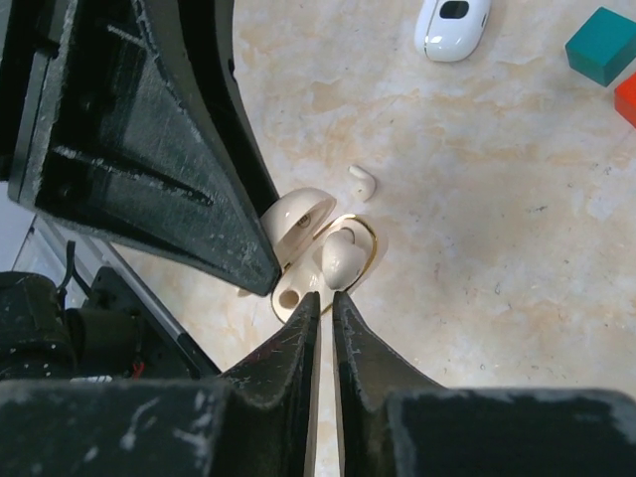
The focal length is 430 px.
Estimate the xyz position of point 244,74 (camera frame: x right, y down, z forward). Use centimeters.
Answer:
(-6.9, -15.8, 41.6)

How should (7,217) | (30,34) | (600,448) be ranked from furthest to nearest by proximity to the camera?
(7,217), (30,34), (600,448)

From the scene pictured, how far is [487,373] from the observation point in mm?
245

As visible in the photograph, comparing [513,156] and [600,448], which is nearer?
[600,448]

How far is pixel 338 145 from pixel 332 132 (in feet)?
0.04

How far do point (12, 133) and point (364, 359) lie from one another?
12.4cm

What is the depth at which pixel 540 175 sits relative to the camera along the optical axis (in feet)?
0.81

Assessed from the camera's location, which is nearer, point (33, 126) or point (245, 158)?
point (33, 126)

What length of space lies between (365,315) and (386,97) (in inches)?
6.31

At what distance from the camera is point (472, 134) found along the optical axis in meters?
0.27

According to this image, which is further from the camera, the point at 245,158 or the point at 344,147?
the point at 344,147

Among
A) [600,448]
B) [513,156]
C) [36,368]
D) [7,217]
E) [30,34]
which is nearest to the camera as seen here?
[600,448]

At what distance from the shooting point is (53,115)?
12.6 cm

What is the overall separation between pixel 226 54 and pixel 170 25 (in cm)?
3.8

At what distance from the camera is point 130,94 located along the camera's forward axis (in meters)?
0.13

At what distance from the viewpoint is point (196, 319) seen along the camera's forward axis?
15.66 inches

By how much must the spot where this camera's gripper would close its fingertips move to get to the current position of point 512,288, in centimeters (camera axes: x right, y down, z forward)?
(11.0, 0.8, 9.6)

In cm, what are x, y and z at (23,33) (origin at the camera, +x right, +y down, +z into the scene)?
(-8.1, -5.6, 12.1)

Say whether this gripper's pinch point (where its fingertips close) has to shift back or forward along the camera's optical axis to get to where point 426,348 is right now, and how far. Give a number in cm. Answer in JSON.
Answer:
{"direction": "forward", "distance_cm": 11.9}

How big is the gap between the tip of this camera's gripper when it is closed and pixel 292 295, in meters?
0.02

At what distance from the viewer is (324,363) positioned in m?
0.09

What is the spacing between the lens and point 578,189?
233mm

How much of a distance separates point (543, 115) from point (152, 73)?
22.2 cm

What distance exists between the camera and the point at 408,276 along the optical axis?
284mm

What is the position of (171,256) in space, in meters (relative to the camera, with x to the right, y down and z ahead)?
(-0.049, 0.006, 0.148)

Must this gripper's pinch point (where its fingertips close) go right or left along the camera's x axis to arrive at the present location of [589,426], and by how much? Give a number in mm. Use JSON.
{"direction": "right", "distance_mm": 17}

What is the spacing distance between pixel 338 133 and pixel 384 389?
0.29 m
